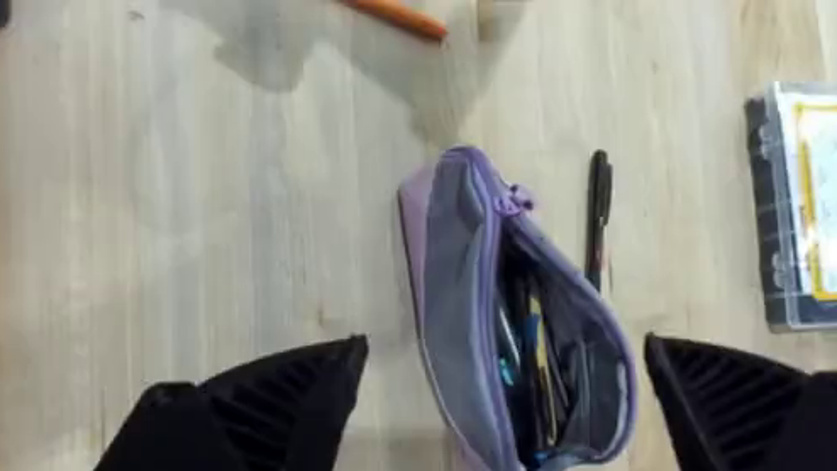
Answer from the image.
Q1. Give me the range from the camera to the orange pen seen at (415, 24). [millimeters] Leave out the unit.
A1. 434

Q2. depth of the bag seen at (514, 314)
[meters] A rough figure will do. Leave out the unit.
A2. 0.40

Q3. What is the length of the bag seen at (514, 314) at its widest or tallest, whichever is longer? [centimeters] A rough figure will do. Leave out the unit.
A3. 21

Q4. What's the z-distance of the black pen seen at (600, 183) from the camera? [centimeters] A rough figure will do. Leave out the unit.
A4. 46

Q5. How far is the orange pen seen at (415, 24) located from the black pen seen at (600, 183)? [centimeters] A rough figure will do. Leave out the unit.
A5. 17

